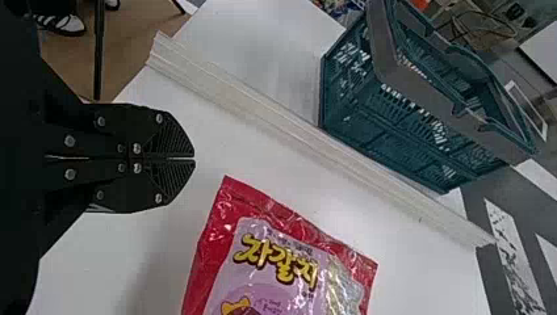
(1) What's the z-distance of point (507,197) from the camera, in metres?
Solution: Roughly 2.637 metres from the viewpoint.
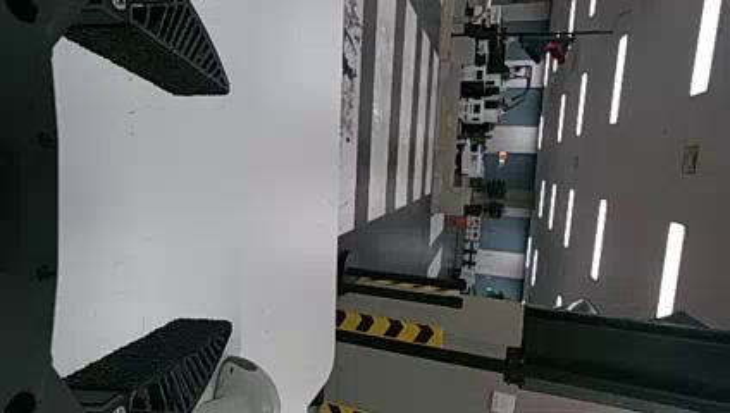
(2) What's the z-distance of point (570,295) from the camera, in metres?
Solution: Roughly 7.106 metres from the viewpoint.
